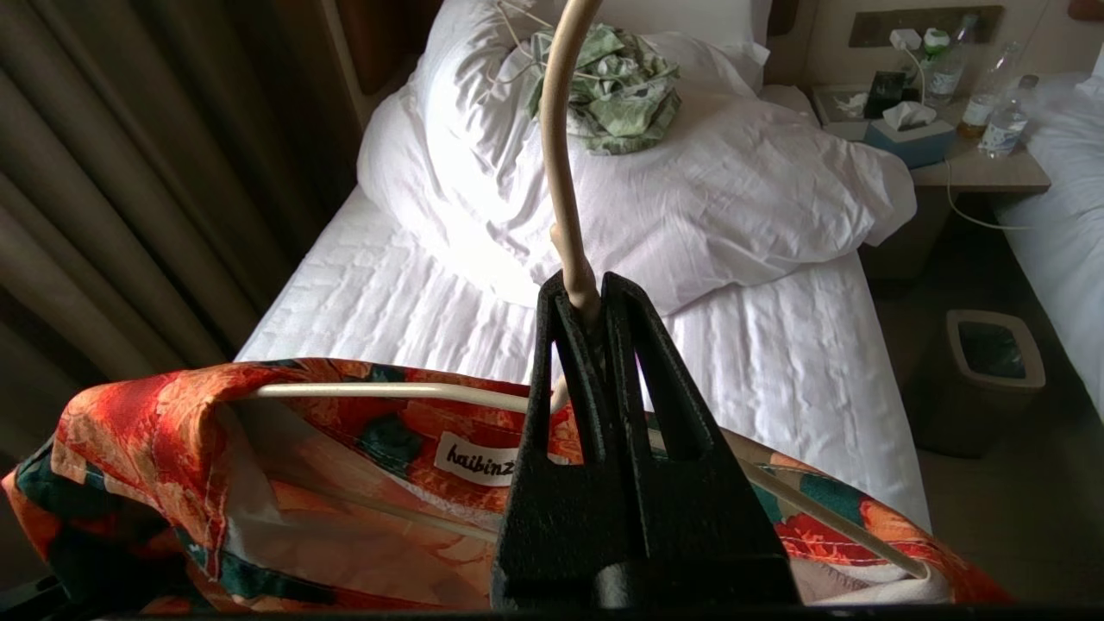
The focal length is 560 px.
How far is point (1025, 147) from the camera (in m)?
1.353
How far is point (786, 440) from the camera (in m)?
0.808
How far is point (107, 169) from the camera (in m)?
1.381
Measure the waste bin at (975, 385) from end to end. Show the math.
Real span: about 36.5 cm
Edge pixels: (937, 452), (1014, 317)
Span in the image = sqrt((1014 - 937)^2 + (452 - 317)^2) = 155 px
